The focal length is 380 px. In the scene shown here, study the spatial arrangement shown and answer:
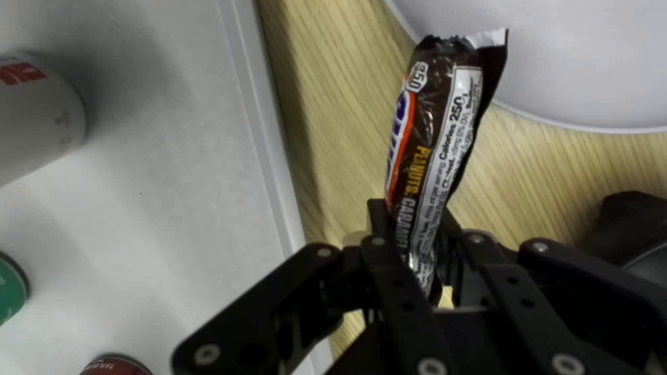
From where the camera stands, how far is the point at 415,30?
0.165m

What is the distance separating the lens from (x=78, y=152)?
0.715 feet

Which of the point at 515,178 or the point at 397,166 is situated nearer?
the point at 397,166

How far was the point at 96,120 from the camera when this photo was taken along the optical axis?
209mm

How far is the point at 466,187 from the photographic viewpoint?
0.691 ft

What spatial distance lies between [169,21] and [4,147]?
0.294ft

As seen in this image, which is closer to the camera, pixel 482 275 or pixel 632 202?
pixel 482 275

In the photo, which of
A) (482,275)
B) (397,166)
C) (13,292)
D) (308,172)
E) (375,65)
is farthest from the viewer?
(13,292)

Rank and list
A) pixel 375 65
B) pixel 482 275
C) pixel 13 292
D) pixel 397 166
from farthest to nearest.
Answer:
pixel 13 292, pixel 375 65, pixel 397 166, pixel 482 275

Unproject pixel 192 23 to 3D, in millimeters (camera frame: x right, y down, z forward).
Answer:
(-70, -78, 185)

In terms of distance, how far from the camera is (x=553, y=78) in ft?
0.584

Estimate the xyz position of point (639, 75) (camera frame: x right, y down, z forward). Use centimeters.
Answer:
(14.0, -5.0, 17.6)

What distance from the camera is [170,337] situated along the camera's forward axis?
271 millimetres

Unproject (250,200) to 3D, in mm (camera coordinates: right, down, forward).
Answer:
(-50, 10, 221)

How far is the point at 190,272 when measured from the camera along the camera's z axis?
0.246 meters

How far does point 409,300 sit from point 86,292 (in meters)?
0.260

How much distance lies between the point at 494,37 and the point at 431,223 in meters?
0.065

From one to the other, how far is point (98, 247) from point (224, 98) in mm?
135

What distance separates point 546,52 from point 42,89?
235 mm

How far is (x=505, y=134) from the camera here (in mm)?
198

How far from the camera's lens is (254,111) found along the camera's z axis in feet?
0.639

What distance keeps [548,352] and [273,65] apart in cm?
16.8

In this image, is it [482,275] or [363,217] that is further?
[363,217]
